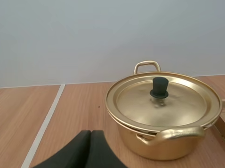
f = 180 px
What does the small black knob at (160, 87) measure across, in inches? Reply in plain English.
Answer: The small black knob at (160, 87) is approximately 0.8in in width.
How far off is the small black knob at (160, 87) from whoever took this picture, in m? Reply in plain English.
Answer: Relative to the camera, the small black knob at (160, 87) sits at a depth of 0.266m.
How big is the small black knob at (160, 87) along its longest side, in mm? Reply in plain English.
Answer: Lengthwise, the small black knob at (160, 87) comes in at around 32mm.
